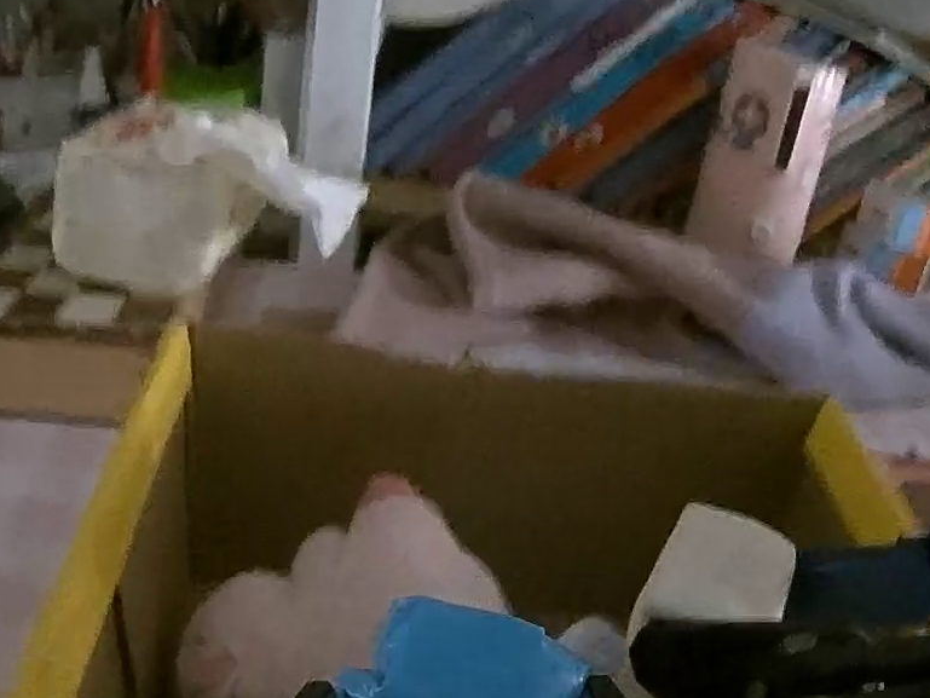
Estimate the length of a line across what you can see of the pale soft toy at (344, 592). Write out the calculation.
True size: about 9.7 cm
Endpoints: (178, 677), (454, 537)
Size in the image = sqrt((454 - 178)^2 + (677 - 537)^2) = 309 px
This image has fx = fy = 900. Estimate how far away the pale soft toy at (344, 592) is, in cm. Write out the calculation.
Distance from the camera = focal length * true size / size in the image = 900 * 9.7 / 309 = 28.3 cm
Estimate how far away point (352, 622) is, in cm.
26.4
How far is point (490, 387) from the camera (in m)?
0.307
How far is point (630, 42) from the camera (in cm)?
60.4
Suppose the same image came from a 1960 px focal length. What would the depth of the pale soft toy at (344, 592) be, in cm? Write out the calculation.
Distance from the camera = focal length * true size / size in the image = 1960 * 9.7 / 309 = 61.5 cm
